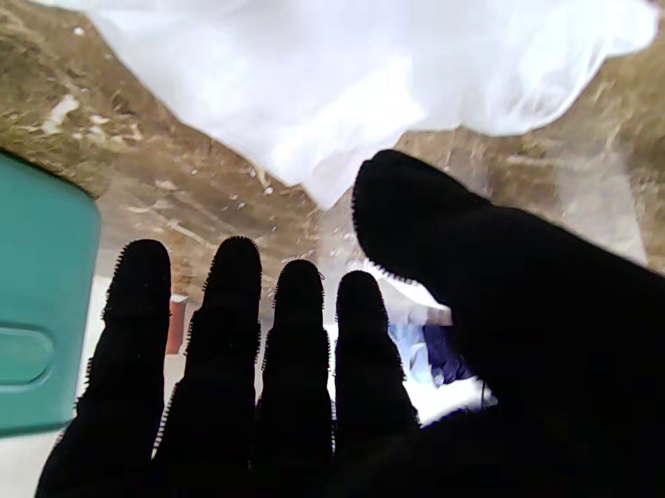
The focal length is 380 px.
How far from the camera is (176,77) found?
0.140 meters

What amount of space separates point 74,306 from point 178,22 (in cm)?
17.6

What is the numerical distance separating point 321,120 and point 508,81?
0.241ft

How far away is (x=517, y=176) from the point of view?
0.722 feet

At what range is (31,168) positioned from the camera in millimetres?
201

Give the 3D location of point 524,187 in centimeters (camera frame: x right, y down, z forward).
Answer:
(11.0, -3.5, 23.2)

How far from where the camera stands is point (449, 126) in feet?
0.576

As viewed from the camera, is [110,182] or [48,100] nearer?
[48,100]

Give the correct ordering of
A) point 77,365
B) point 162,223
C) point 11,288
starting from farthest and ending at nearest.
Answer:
point 162,223
point 77,365
point 11,288

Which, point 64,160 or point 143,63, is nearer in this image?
point 143,63

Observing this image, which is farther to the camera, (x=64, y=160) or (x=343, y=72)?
(x=64, y=160)

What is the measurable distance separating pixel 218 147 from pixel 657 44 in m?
0.177

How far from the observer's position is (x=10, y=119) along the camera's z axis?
16.4 centimetres

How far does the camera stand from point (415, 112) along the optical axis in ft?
0.539

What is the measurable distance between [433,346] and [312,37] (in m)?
1.230

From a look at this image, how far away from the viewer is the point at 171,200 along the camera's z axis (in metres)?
0.252

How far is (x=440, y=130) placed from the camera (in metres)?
0.179

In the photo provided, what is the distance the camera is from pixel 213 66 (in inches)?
5.39

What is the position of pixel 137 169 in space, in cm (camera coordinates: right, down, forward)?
(-11.4, -4.7, 21.0)

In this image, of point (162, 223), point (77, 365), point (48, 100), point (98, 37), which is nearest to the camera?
point (98, 37)

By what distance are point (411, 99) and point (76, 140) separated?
0.544 ft

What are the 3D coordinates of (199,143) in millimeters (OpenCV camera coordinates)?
(-68, -53, 185)

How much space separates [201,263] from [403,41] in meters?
0.340
